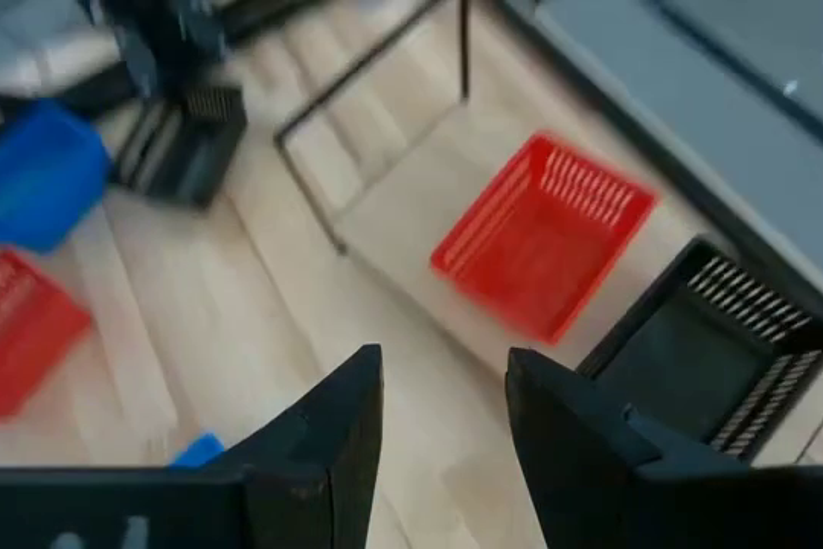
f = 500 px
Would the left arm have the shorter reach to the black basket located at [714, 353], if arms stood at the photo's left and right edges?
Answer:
no
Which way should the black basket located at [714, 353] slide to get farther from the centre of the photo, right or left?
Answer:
right
